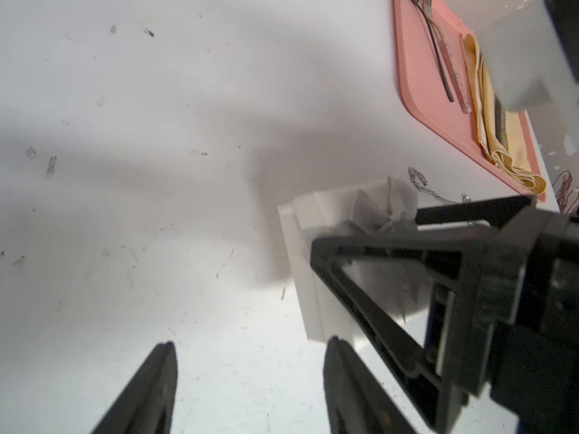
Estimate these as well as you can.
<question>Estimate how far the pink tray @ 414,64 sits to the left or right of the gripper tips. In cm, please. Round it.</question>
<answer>22 centimeters right</answer>
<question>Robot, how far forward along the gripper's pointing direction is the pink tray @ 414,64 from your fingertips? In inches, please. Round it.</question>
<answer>About 15 inches</answer>
